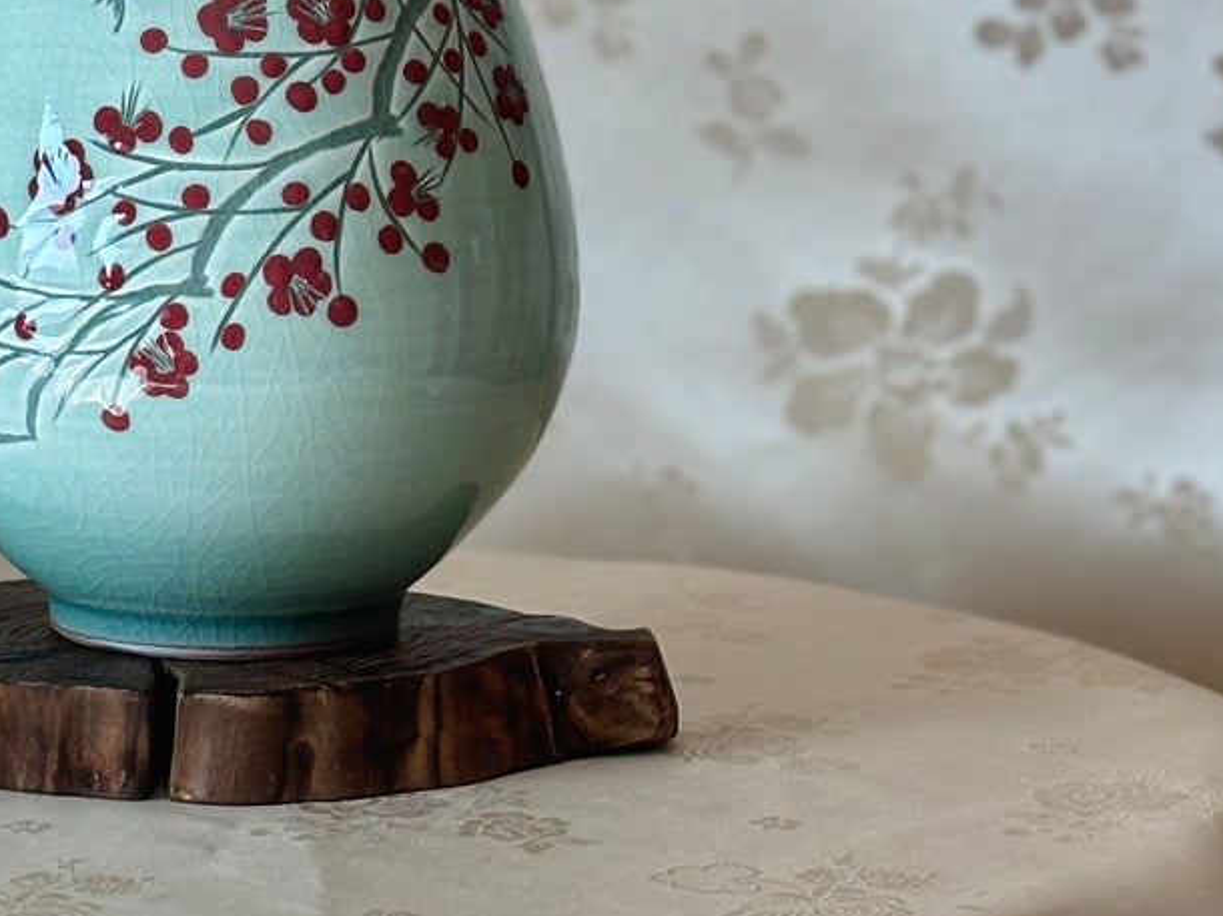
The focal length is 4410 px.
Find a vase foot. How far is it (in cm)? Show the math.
Position in the image: (225, 630)
Edges: (57, 630), (399, 636)
Size in pixels = sqrt((399 - 57)^2 + (636 - 630)^2) = 342 px
Physical size: about 8.6 cm
Distance from the camera = focal length * physical size / size in pixels = 4410 * 8.6 / 342 = 110.9 cm
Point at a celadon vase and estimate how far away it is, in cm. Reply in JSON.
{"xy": [223, 209], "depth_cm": 106.1}
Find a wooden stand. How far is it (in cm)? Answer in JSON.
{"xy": [223, 718], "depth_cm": 107.1}
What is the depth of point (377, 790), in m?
1.080
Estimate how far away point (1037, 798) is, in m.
1.076
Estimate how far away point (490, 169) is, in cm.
108.5
